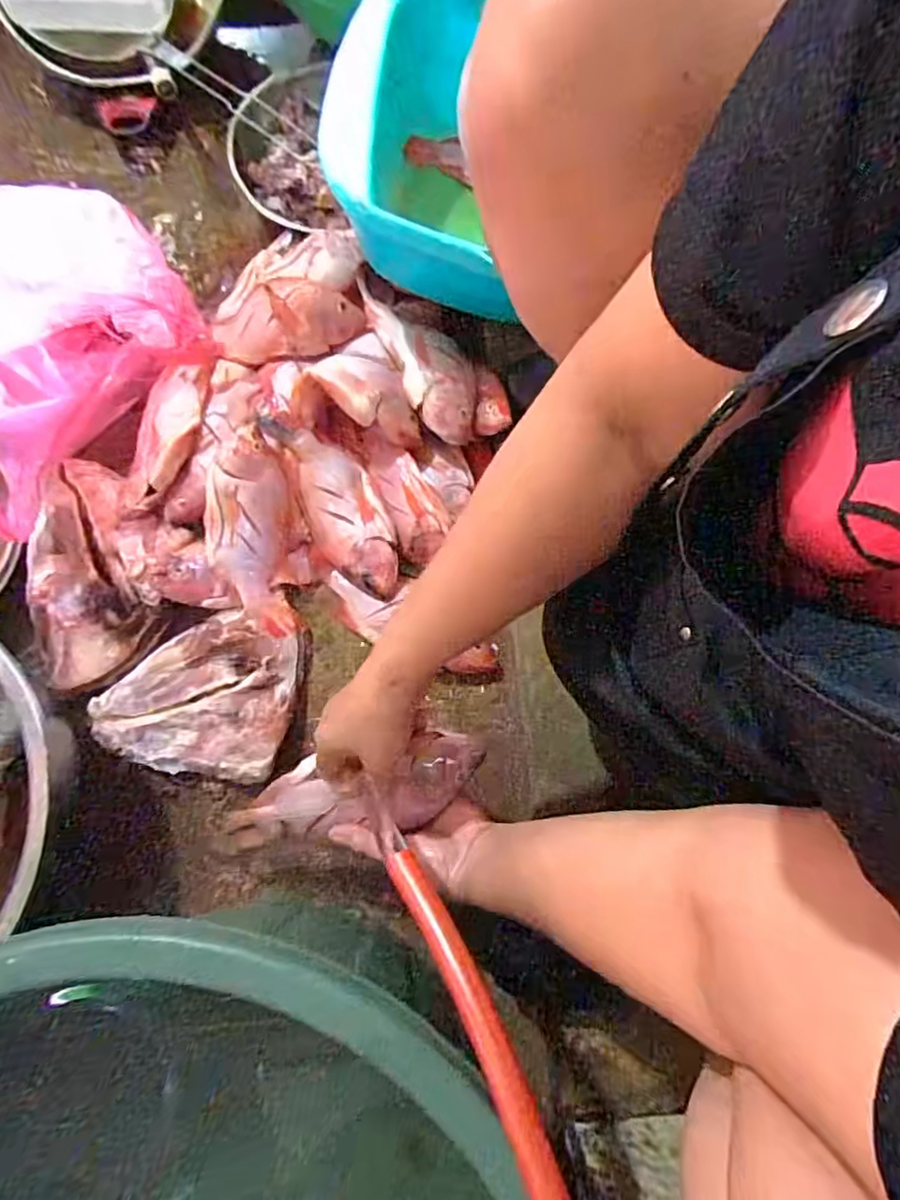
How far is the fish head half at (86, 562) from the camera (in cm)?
60.6
